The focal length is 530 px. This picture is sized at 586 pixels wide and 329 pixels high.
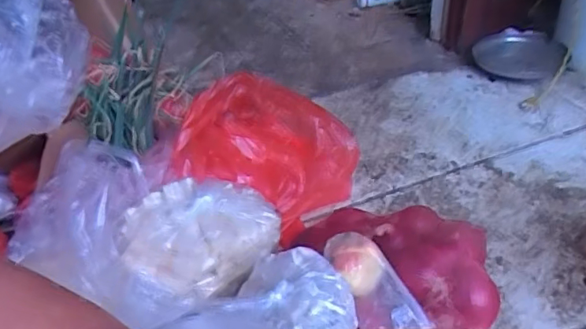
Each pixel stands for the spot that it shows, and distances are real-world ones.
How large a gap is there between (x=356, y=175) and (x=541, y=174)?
1.184 ft

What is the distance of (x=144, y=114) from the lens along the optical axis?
94.3 cm

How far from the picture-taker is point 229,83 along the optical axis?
1037mm

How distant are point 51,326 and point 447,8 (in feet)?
4.454

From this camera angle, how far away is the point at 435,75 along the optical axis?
1341 millimetres

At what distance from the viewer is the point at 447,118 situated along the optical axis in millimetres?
1198

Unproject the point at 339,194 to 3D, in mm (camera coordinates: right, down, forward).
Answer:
(87, 56, 995)

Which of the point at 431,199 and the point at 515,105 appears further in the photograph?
the point at 515,105

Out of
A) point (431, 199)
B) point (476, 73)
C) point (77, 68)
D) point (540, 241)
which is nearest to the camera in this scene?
point (77, 68)

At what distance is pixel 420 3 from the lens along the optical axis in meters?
1.540

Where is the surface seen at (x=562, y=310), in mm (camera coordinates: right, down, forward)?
(413, 224, 811)

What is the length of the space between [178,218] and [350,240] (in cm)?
26.7

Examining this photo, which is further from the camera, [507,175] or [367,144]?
[367,144]

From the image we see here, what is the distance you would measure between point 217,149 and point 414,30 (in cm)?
80.2

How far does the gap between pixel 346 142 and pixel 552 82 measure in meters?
0.573

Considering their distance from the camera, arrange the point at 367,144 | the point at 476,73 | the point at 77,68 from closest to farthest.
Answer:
the point at 77,68, the point at 367,144, the point at 476,73

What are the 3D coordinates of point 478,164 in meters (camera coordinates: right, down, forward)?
(0.375, 0.001, 1.070)

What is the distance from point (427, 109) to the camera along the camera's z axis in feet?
4.025

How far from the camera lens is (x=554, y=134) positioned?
1.120 meters

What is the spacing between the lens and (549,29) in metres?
1.349

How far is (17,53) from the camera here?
718 mm

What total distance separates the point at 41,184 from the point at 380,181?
24.27 inches
